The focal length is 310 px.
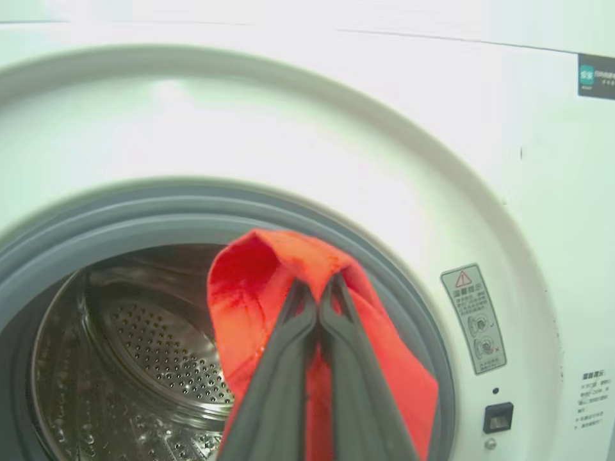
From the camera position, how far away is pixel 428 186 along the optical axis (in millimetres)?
180

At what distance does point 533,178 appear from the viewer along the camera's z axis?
0.174 metres

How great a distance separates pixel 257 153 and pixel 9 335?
194 mm

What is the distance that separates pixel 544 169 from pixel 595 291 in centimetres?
9.2

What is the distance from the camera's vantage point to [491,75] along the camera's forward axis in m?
0.164

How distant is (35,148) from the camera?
15.3 cm

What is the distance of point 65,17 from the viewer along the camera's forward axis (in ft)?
0.466

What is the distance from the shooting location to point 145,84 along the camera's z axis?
0.154 meters

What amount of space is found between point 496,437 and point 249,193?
249mm

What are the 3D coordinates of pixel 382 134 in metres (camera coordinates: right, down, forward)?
(0.041, -0.052, 0.171)

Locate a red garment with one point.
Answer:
(240, 282)

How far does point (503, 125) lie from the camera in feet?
0.550

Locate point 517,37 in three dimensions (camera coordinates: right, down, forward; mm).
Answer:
(112, -104, 163)

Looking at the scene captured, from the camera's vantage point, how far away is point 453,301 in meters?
0.196

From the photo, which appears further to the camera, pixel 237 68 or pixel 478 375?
pixel 478 375

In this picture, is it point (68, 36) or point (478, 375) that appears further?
point (478, 375)

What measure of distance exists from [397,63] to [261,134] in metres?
0.077

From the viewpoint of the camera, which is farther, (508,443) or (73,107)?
(508,443)
